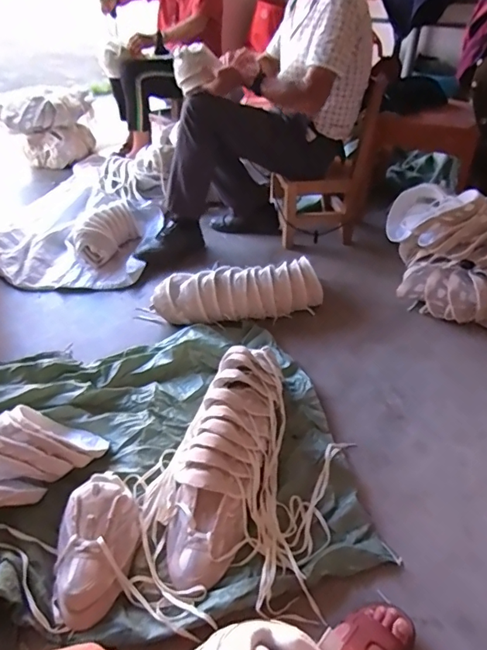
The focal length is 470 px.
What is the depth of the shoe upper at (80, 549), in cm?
86.9
